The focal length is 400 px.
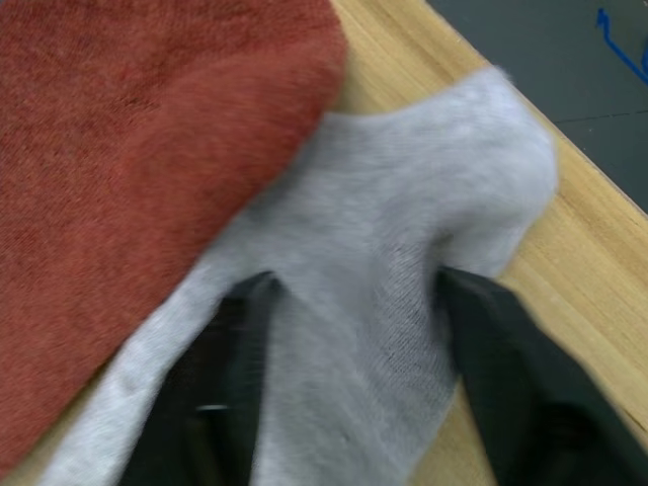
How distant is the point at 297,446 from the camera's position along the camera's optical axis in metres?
0.093

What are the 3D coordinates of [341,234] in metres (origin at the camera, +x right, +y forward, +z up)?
(0.004, 0.097, 0.001)

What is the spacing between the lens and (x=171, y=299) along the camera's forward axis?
0.315 ft

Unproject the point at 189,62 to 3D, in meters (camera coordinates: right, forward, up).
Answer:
(-0.033, 0.096, 0.043)

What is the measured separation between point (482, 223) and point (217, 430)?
7.4 centimetres

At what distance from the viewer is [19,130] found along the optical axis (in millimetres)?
95

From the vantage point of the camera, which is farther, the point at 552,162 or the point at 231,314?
the point at 552,162

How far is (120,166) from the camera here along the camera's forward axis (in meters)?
0.097

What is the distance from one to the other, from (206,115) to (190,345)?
0.170 ft

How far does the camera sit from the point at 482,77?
10.2cm

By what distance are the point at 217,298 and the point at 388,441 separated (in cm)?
5.3

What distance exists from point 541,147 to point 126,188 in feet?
0.340

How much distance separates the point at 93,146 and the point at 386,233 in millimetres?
76

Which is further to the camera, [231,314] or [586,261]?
[586,261]

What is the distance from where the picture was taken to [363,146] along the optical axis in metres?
0.100

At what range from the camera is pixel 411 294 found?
92mm

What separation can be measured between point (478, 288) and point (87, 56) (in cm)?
10.7

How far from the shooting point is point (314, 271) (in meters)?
0.098

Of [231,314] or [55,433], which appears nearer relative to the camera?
[231,314]

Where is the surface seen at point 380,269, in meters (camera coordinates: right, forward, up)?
(0.013, 0.095, -0.008)

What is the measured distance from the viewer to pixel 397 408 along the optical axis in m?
0.092
